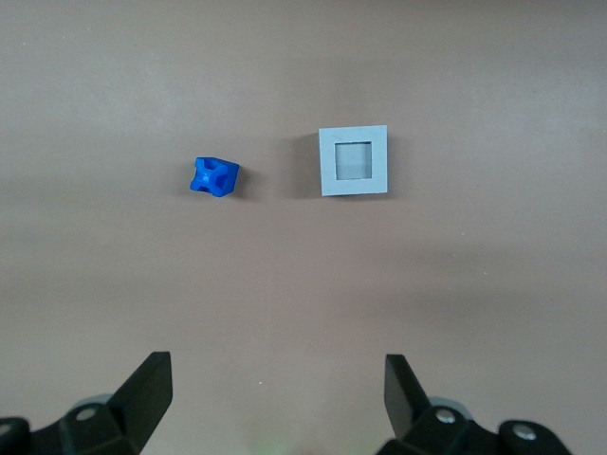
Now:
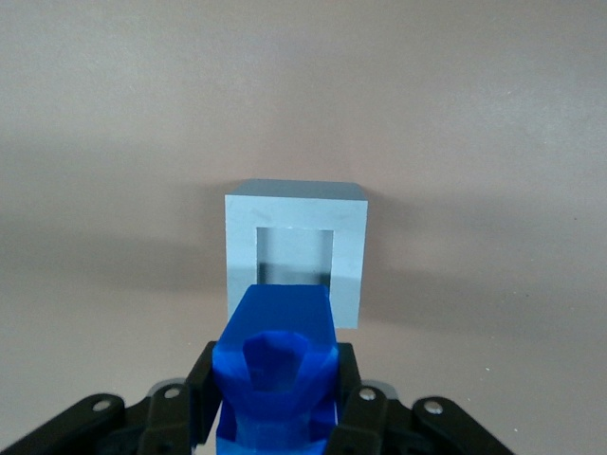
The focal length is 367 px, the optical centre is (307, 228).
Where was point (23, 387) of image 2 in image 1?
[188, 275]
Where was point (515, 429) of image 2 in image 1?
[486, 273]
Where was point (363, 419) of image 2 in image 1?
on the gripper
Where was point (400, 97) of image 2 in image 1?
[394, 81]
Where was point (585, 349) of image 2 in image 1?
[518, 215]
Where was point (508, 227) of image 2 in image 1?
[462, 146]
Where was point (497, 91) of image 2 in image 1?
[444, 73]
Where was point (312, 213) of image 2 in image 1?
[360, 134]
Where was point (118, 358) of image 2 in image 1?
[245, 250]
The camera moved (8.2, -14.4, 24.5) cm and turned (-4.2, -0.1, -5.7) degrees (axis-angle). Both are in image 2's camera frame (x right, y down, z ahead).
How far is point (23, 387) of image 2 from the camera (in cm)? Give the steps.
Same point in image 1: (188, 275)
Lens distortion: small
Without the rotation = (188, 275) rotated by (4.2, 0.1, 5.7) degrees = (187, 236)
Disparity in x = 187 - 23 = 164 px
Pixels from centre = 187 - 307 = -120 px
Depth = (focal length · move right - pixels from centre · move ahead) / disparity = (367 · 8.2 - (-120) · 24.5) / 164 = (3009.4 - (-2940)) / 164 = 5949.4 / 164 = 36.3 cm
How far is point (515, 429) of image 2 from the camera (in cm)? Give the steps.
Same point in image 1: (486, 273)
Lens distortion: small
Without the rotation = (486, 273) rotated by (4.2, 0.1, 5.7) degrees = (481, 263)
Disparity in y = 263 - 429 = -166 px
Pixels from centre = 263 - 228 = 35 px
Depth = (focal length · move down - pixels from centre · move ahead) / disparity = (367 · (-14.4) - 35 · 24.5) / (-166) = (-5284.8 - 857.5) / (-166) = -6142.3 / (-166) = 37.0 cm
